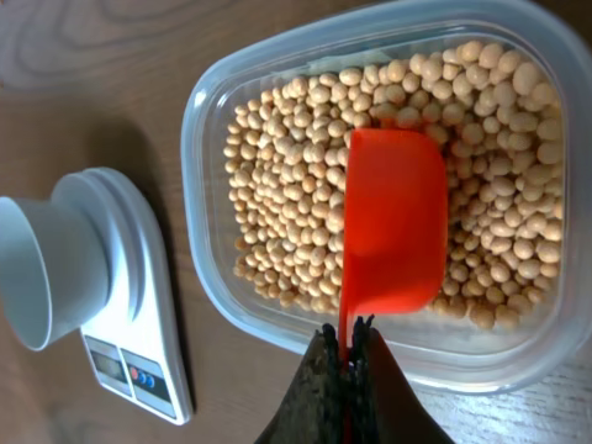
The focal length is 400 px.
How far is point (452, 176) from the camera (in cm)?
13.0
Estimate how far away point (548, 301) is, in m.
0.113
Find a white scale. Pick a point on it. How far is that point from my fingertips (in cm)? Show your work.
Where the fingertips would meet: at (334, 366), depth: about 9.5 cm
White scale: at (130, 334), depth: about 34.3 cm
Ahead = object depth - fingertip depth = 34.3 - 9.5 = 24.8 cm
Right of the fingertips: about -17.7 cm
Down from the fingertips: about 6.4 cm
Distance = sqrt(ahead^2 + right^2 + down^2) = sqrt(24.8^2 + (-17.7)^2 + 6.4^2) = 31.1 cm
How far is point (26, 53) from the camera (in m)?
0.437
